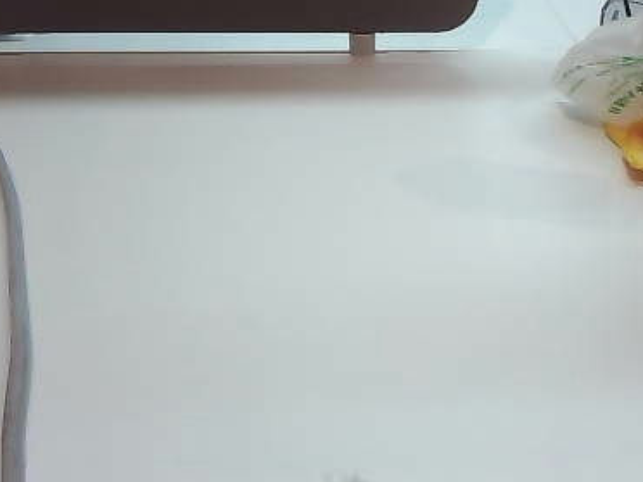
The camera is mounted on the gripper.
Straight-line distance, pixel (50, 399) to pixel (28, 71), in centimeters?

About 41.5 cm apart.

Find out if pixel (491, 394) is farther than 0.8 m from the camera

No

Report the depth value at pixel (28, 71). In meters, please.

It's about 0.680 m away.

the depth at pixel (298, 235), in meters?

Approximately 0.439 m.

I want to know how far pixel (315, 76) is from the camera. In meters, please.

About 0.646 m from the camera.

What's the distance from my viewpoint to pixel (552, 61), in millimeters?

Roughly 653 mm.

